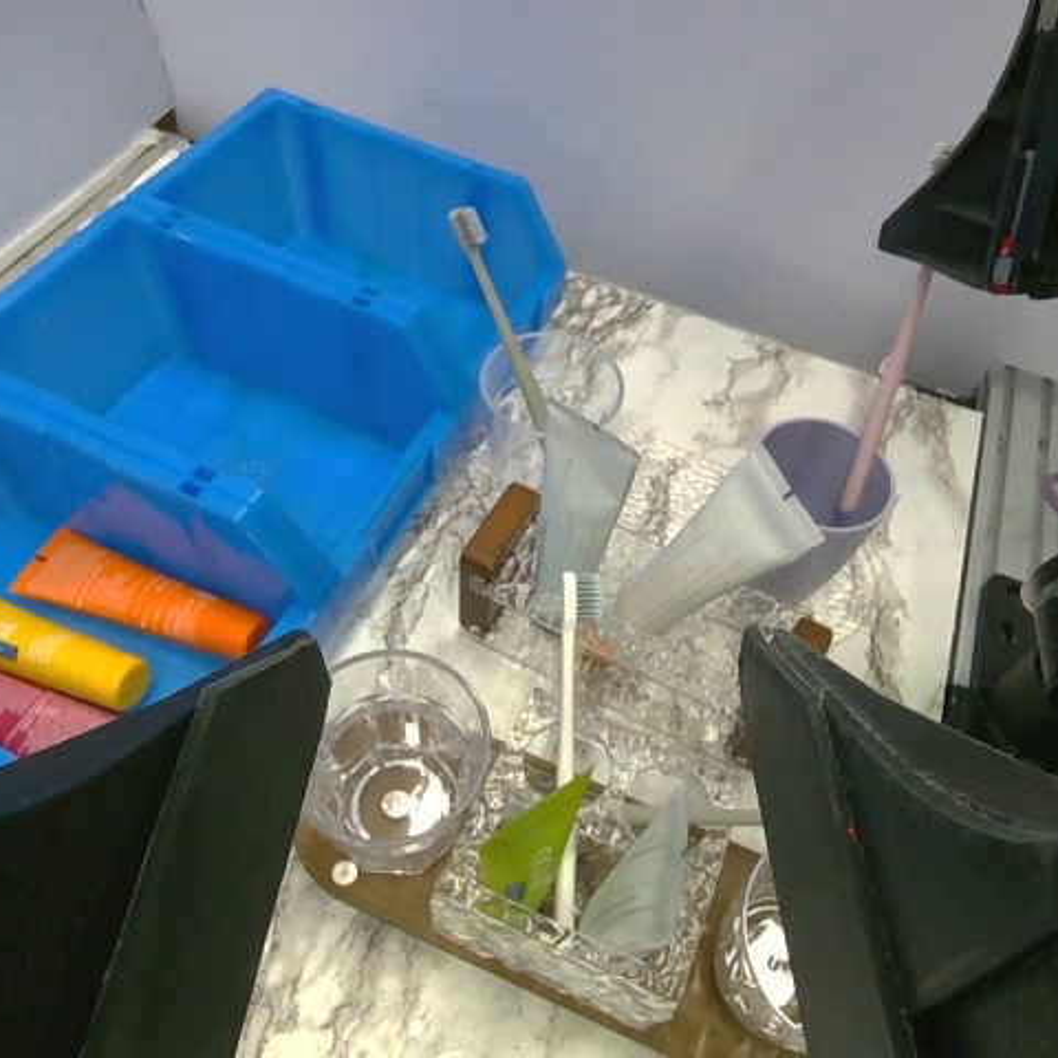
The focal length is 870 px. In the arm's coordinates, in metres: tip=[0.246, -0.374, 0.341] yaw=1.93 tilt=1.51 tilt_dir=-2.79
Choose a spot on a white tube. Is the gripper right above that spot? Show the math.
White tube: pixel (752, 527)
Going straight down, the gripper lands at: (496, 942)
Gap right in the image ≈ 0.103 m
Gap up in the image ≈ 0.155 m
Image right, in the arm's axes = (cos(yaw), sin(yaw)) = (cos(1.93), sin(1.93)) = (-0.352, 0.936)
Image up, in the arm's axes = (-sin(yaw), cos(yaw)) = (-0.936, -0.352)
Move = gap right × image right + gap up × image up = 0.103 × (-0.352, 0.936) + 0.155 × (-0.936, -0.352) = (-0.181, 0.042) m
Target = tip + move = (0.246, -0.374) + (-0.181, 0.042) = (0.065, -0.332) m
Length of the move = √((-0.181)² + 0.042²) = 0.186 m
Lined up (within 0.02 m)? 0.186 ≥ 0.02, so no
